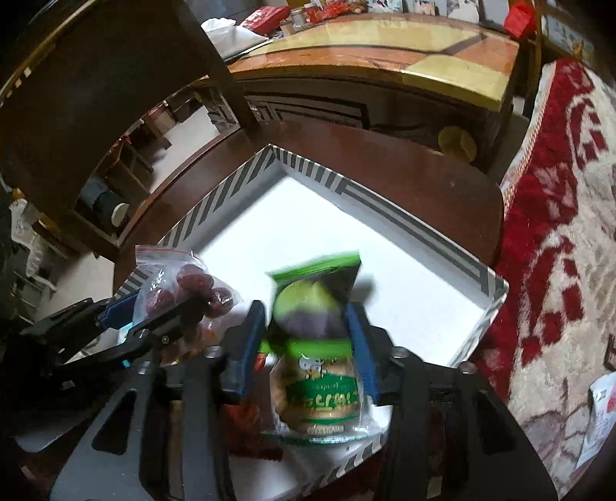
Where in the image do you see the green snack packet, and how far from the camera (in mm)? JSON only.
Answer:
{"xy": [312, 293], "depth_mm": 117}

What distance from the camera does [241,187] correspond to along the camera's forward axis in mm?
216

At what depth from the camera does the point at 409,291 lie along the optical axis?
138 mm

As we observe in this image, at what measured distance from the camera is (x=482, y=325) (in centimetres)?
9.3

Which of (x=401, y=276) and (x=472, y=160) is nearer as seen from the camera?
(x=401, y=276)

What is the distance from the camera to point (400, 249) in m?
0.153

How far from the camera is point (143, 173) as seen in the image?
52.76 inches

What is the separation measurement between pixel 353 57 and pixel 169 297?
509 millimetres

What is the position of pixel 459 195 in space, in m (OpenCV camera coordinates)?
(0.124, -0.046, 0.158)

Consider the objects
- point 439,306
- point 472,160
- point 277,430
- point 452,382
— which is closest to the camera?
point 452,382

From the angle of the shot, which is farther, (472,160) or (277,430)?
(472,160)

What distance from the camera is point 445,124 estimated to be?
1.035 feet

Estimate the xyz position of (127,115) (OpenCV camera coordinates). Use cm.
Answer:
(-25.1, -19.3, 21.8)

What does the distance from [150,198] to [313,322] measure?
36.3cm

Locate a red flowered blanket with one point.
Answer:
[558,231]

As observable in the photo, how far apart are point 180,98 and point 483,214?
250.6cm

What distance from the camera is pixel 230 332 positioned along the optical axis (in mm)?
92

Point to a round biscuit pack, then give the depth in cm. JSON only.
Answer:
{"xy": [320, 397], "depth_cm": 10.3}

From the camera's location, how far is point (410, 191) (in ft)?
0.575

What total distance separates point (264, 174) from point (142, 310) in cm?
16.5
